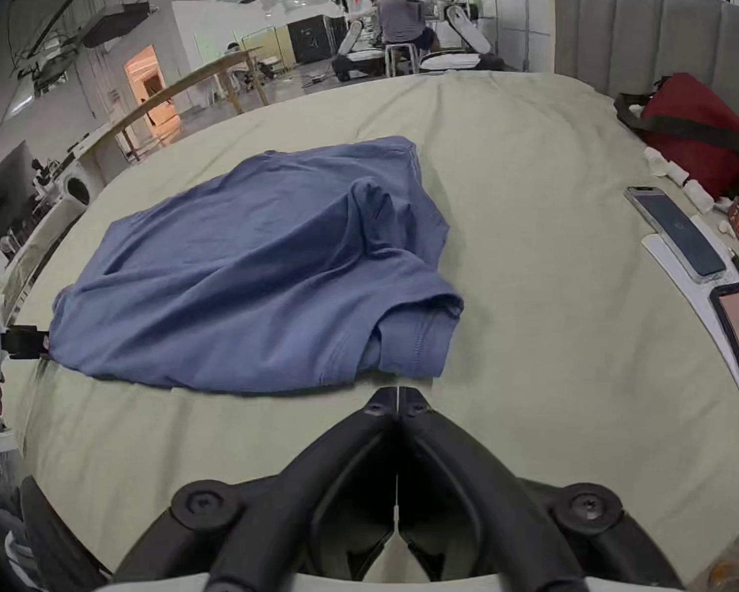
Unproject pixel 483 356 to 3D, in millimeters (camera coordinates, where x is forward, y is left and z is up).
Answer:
(158, -68, -38)

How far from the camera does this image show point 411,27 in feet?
5.75

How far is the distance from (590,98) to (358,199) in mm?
687

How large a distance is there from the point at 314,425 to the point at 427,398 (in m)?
0.07

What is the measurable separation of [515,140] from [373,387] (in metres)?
0.36

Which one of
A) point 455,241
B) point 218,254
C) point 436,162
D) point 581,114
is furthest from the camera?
point 581,114

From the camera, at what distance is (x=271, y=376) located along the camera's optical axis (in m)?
0.18

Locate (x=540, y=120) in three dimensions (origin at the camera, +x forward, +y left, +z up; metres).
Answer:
(0.343, -0.282, 0.292)

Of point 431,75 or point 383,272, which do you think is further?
point 431,75

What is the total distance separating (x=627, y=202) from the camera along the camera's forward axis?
0.666 feet

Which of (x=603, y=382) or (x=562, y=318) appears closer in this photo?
(x=603, y=382)

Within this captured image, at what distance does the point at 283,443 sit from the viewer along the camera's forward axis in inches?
5.90

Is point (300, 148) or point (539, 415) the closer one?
point (539, 415)

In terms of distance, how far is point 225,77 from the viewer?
126.5 centimetres

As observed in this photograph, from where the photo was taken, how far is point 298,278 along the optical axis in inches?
8.64

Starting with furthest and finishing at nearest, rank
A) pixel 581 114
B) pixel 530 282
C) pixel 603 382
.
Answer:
pixel 581 114 > pixel 530 282 > pixel 603 382

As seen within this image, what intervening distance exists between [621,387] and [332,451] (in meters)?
0.17

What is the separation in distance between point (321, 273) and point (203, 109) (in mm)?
7643

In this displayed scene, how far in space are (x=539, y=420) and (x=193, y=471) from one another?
220 mm

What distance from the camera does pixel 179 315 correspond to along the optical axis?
8.37 inches

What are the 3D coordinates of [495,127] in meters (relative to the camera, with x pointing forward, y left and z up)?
(0.339, -0.186, 0.253)

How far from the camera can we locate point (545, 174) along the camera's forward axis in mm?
252

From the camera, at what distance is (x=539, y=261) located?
0.618ft
